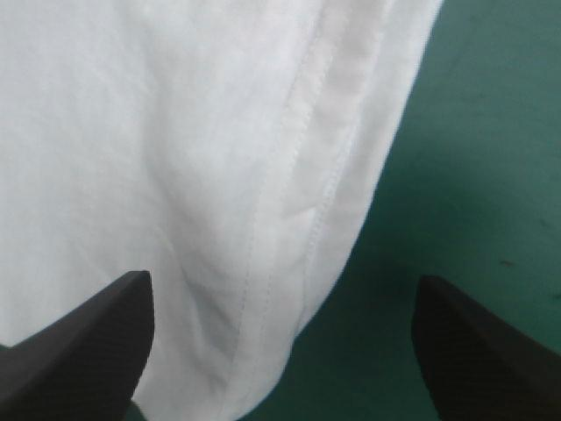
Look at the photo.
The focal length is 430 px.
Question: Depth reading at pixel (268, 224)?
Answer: 12.8 cm

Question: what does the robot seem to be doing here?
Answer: handling or folding fabric

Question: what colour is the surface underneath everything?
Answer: it's dark green.

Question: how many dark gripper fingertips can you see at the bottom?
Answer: there are two dark fingertips.

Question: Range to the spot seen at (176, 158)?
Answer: 12.9 cm

